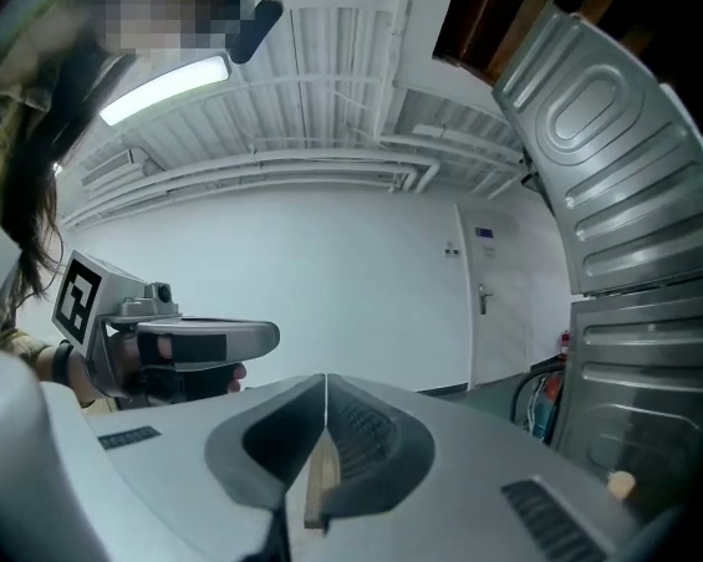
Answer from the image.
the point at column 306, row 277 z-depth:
1.70 m.
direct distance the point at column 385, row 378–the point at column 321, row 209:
1.76 m.
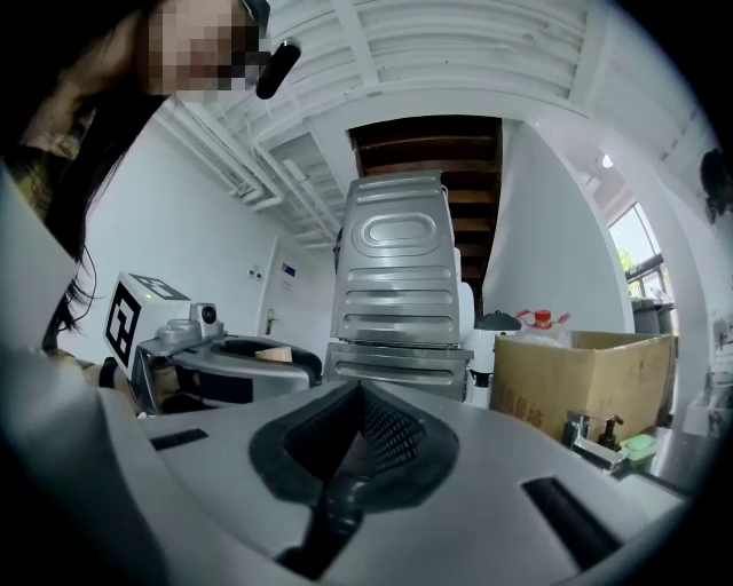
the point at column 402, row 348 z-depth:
0.56 m.
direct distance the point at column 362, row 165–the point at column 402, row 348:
1.55 m.
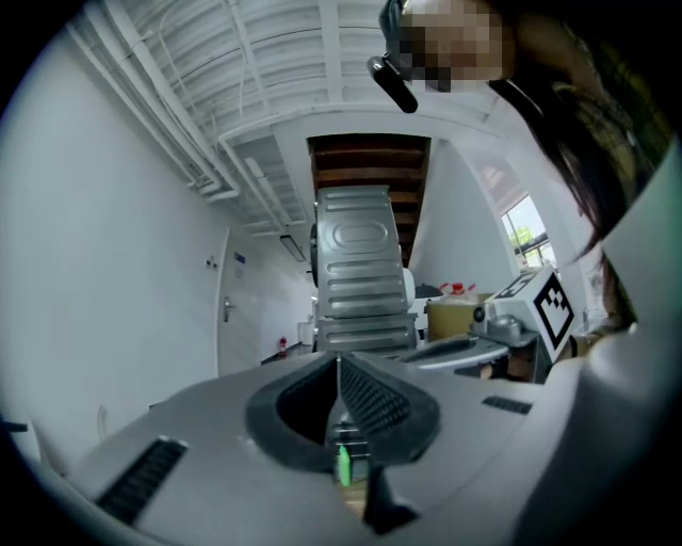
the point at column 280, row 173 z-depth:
1.68 m.
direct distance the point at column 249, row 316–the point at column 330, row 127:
2.64 m.
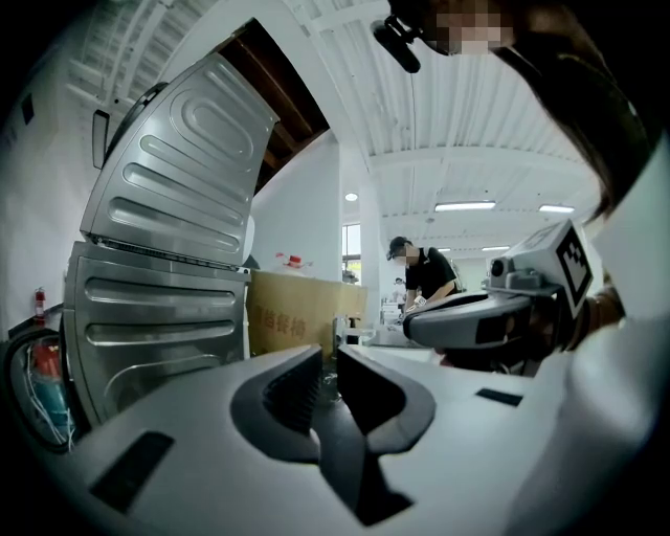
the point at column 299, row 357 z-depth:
0.09 m.
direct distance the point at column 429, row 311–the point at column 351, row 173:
2.20 m.
